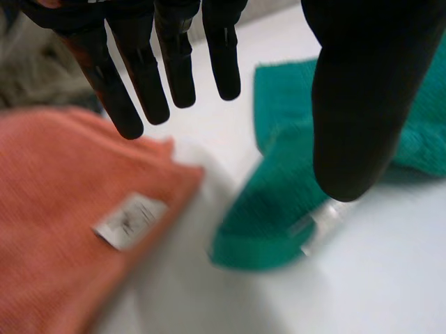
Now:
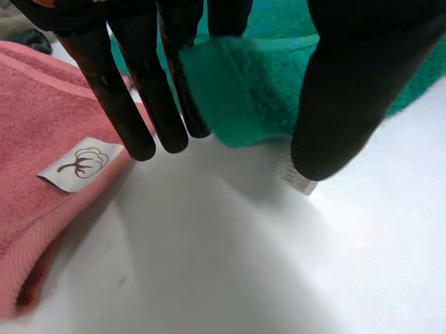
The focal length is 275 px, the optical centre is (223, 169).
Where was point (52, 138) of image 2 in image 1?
[104, 193]
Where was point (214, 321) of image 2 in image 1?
out of view
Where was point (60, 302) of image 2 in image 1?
out of view
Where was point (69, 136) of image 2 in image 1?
[119, 192]
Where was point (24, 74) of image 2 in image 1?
[87, 136]
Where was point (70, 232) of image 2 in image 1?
[117, 287]
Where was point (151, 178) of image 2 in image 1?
[192, 238]
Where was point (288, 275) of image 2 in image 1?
out of view
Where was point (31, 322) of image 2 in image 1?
out of view
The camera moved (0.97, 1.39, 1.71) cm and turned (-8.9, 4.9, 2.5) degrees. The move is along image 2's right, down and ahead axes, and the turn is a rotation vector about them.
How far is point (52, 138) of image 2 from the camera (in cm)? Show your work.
In image 1: (104, 193)
Lens distortion: small
Without the rotation = (104, 193) rotated by (8.9, -4.9, -2.5) degrees = (76, 156)
Disparity in x = 76 - 52 = 24 px
Pixels from centre = 76 - 223 = -147 px
Depth = (focal length × move right - pixels from centre × move ahead) / disparity = (275 × 0.97 - (-147) × 1.71) / 24 = (266.75 - (-251.37)) / 24 = 518.12 / 24 = 21.6 cm
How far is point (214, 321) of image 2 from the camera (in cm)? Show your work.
In image 1: out of view, so can't triangulate
Depth ≈ 12.0 cm
